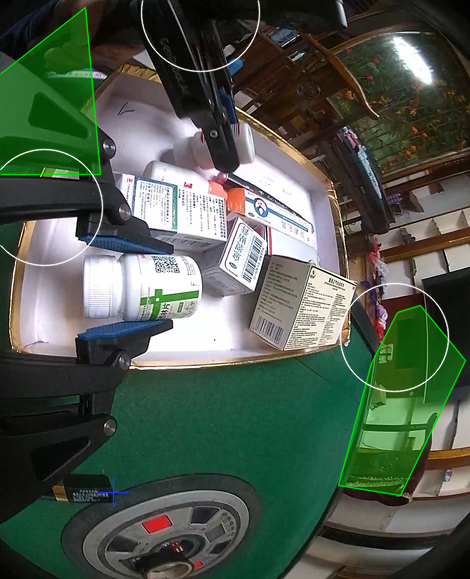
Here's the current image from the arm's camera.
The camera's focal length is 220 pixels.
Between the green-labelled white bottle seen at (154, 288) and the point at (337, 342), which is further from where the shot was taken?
The point at (337, 342)
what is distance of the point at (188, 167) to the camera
~6.2 in
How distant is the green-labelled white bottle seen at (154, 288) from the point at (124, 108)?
~7.2 in
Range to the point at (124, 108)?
~5.6 in
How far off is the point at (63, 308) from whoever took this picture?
~4.3 in
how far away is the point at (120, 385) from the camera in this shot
~5.0 in
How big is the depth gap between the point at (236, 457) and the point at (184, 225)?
~1.5 in
